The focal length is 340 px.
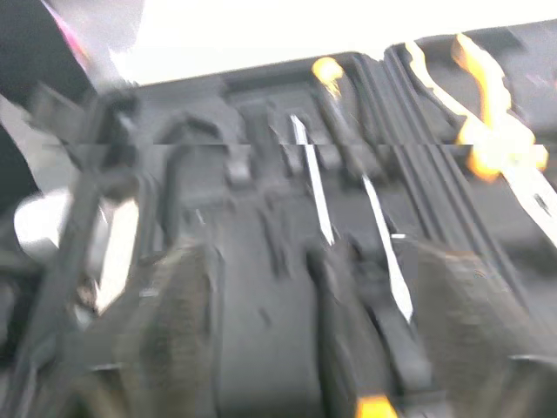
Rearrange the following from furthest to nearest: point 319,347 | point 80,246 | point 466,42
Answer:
point 466,42 > point 80,246 > point 319,347

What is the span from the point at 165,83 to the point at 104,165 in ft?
0.226

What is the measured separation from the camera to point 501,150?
17.0cm

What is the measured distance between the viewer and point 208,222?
18.8 cm

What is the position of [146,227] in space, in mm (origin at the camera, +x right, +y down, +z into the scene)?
(-69, 8, 180)

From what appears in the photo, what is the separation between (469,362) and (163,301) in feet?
0.195

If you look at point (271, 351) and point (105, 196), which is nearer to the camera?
point (271, 351)

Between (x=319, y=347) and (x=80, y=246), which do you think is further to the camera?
(x=80, y=246)

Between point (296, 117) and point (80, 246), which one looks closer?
point (80, 246)

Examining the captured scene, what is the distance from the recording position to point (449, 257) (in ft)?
0.246

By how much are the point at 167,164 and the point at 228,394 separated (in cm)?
13.5

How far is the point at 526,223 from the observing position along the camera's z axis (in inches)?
5.96

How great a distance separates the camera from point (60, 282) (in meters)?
0.162

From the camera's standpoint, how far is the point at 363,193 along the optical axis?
17.8cm

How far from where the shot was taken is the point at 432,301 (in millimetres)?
77

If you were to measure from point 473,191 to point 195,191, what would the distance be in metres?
0.149

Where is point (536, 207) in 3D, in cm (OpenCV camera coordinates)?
(11.7, -0.2, 15.2)

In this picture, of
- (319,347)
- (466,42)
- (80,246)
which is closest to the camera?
(319,347)

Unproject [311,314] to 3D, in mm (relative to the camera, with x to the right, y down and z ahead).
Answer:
(14, 43, 145)

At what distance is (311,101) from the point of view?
22.1 centimetres

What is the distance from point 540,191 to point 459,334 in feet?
0.423

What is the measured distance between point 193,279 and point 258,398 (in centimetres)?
7.2

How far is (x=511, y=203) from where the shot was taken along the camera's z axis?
0.158 metres
